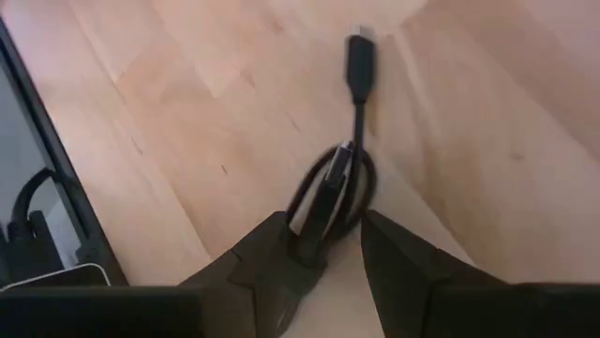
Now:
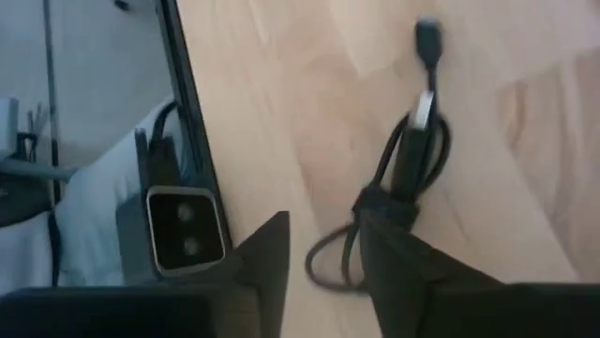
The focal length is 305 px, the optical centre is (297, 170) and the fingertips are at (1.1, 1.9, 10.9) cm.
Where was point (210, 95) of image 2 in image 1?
[78, 149]
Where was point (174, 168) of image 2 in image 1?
[49, 246]
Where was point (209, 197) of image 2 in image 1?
[95, 266]
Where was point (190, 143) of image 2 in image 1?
[73, 207]
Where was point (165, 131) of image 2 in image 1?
[32, 207]
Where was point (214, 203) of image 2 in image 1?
[105, 270]
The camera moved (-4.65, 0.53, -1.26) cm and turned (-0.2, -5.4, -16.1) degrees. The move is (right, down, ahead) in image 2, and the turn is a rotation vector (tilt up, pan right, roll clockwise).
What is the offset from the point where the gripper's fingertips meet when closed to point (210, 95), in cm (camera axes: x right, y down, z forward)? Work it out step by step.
In image 1: (78, 149)
Lens distortion: small
Corrected for the turn = (78, 149) rotated by (0.2, 5.4, 16.1) degrees = (132, 97)
Shift in x = 132 - 210 = -78 px
Pixels from centre = 132 - 297 = -165 px
Depth = (focal length * move right - pixels from centre * move ahead) / shift = (305 * (-4.65) - (-165) * (-1.26)) / (-78) = (-1418.25 - 207.9) / (-78) = -1626.15 / (-78) = 20.8 cm
Right of the camera = (x - centre x) * depth / focal length = (210 - 297) * 20.8 / 305 = -5.9 cm
Down from the camera = (y - centre y) * depth / focal length = (95 - 170) * 20.8 / 305 = -5.1 cm
From the fingertips = (right, down, depth) - fingertips = (-5.9, -5.1, 20.8) - (1.1, 1.9, 10.9) = (-7.0, -7.0, 9.9) cm
Would the fingertips close on that exact spot? no
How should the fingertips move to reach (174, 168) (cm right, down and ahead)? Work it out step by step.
In image 1: (49, 246)
Lens distortion: small
Corrected for the turn = (49, 246) rotated by (0.2, 5.4, 16.1) degrees = (83, 177)
Shift in x = 83 - 174 = -91 px
Pixels from centre = 83 - 297 = -214 px
Depth = (focal length * move right - pixels from centre * move ahead) / shift = (305 * (-4.65) - (-214) * (-1.26)) / (-91) = (-1418.25 - 269.64) / (-91) = -1687.89 / (-91) = 18.5 cm
Right of the camera = (x - centre x) * depth / focal length = (174 - 297) * 18.5 / 305 = -7.5 cm
Down from the camera = (y - centre y) * depth / focal length = (168 - 170) * 18.5 / 305 = -0.1 cm
From the fingertips = (right, down, depth) - fingertips = (-7.5, -0.1, 18.5) - (1.1, 1.9, 10.9) = (-8.6, -2.0, 7.6) cm
Would the fingertips close on that exact spot? no
